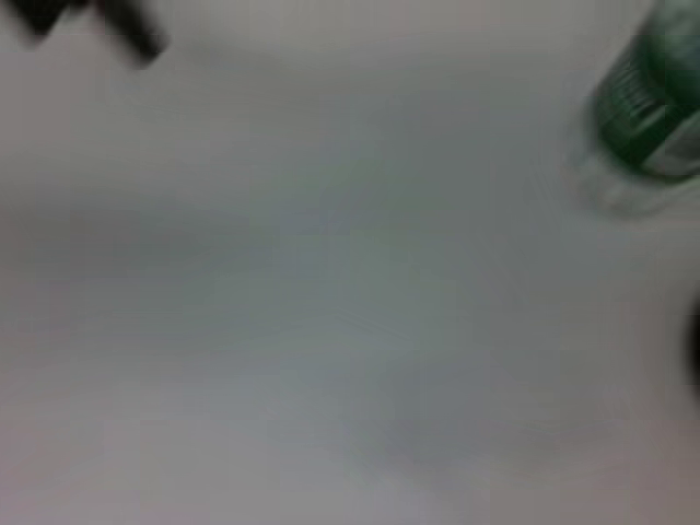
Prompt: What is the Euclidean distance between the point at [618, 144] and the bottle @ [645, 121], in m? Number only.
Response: 0.019

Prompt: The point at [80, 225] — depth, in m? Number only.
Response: 0.274

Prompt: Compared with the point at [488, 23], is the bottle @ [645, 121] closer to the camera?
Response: Yes.

